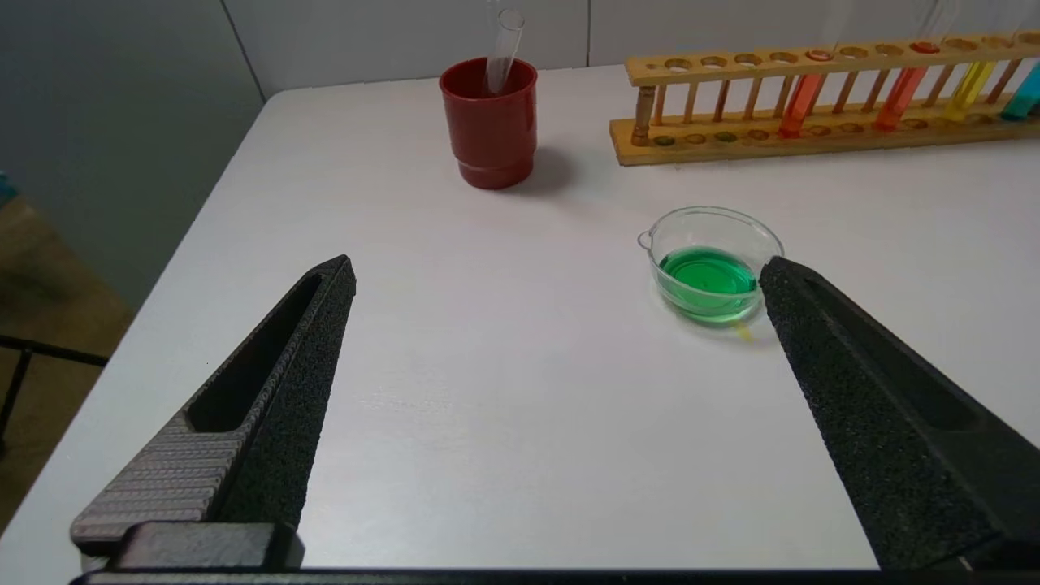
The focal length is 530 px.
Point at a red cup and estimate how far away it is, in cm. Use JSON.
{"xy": [492, 127], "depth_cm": 42.7}
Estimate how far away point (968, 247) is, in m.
0.392
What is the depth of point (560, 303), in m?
0.376
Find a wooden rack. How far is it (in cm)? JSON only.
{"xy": [659, 139], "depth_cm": 50.0}
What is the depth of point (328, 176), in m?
0.501
